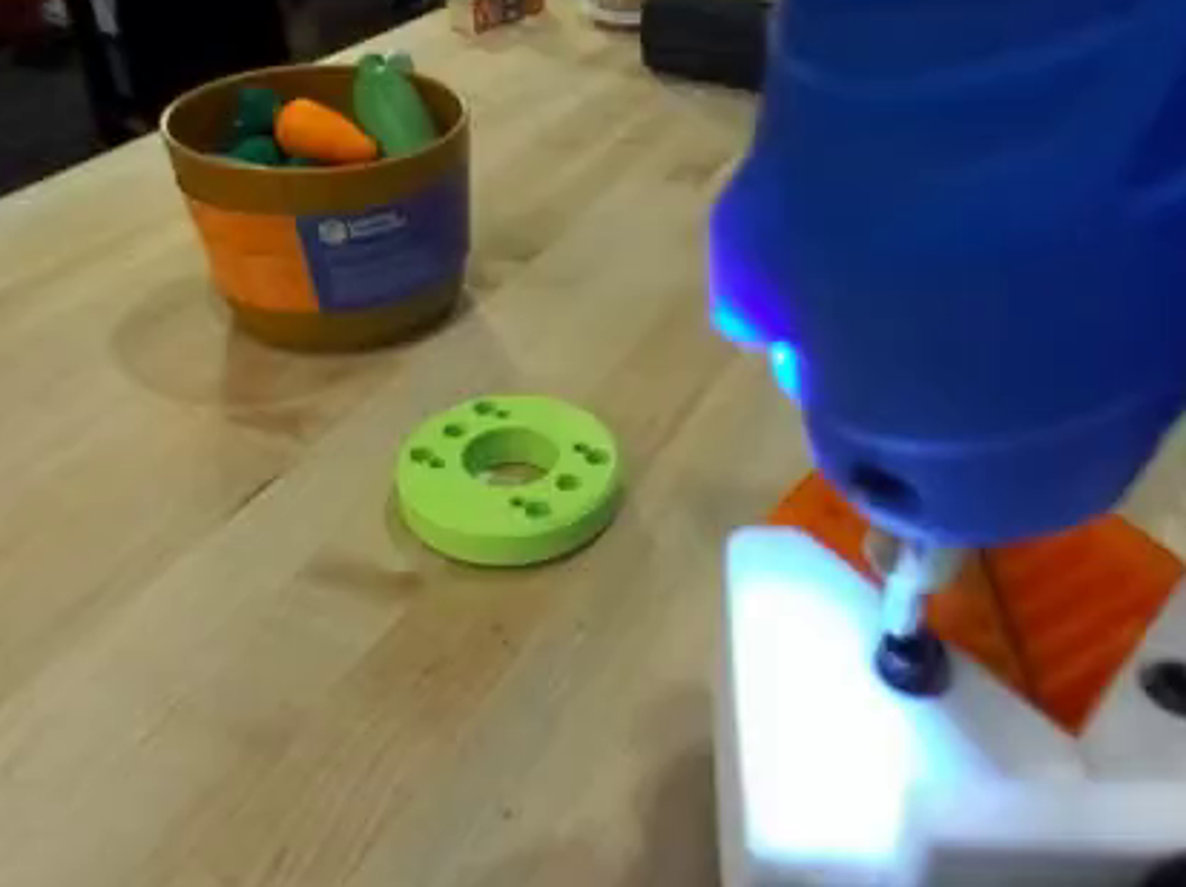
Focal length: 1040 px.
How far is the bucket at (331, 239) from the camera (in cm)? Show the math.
Real span ≈ 12.0 cm
Edges: (190, 208), (466, 208)
Span in pixels = 466 - 190 = 276 px
Distance = focal length * real span / span in pixels = 1040 * 12.0 / 276 = 45.2 cm
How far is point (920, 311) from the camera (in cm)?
8.4
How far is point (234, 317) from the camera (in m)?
0.531
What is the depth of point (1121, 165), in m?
0.072
